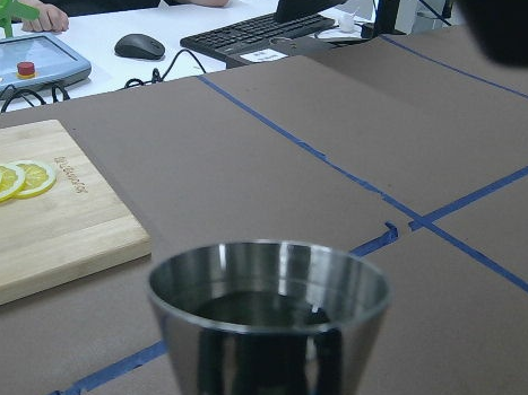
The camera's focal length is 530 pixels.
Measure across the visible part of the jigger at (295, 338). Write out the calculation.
True size ≈ 4.0 cm
Edges: (163, 338), (374, 338)
Size in pixels = 374 - 163 = 211 px
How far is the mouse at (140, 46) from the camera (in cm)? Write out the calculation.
True size ≈ 10.1 cm
Edges: (116, 44), (164, 48)
Size in pixels = √((164 - 116)² + (48 - 44)²) = 48 px
Distance from the camera = focal length · true size / size in pixels = 530 · 10.1 / 48 = 111.5 cm
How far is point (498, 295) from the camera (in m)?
0.41
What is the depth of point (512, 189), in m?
0.55
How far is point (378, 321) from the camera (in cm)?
10.0
